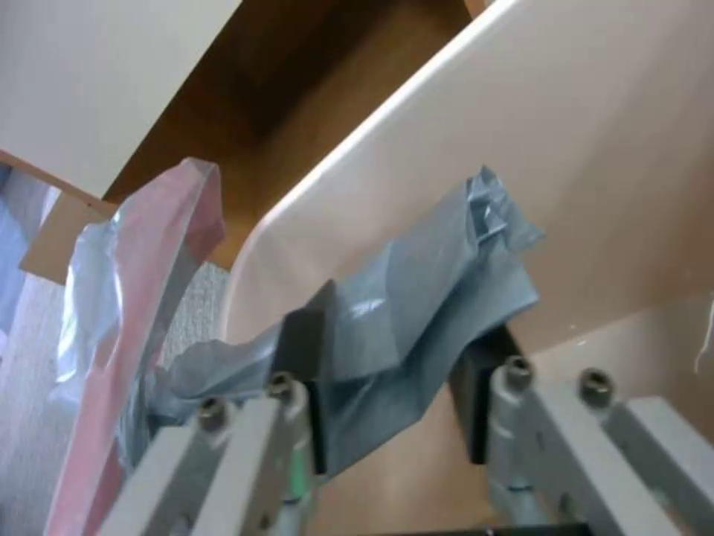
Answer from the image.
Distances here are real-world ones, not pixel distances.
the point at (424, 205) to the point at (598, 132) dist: 101 millimeters
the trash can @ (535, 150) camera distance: 205 millimeters
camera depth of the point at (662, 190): 232 millimeters
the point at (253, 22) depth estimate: 603 millimeters
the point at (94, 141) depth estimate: 339 millimeters
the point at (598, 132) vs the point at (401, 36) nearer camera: the point at (598, 132)
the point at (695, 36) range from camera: 170 millimeters
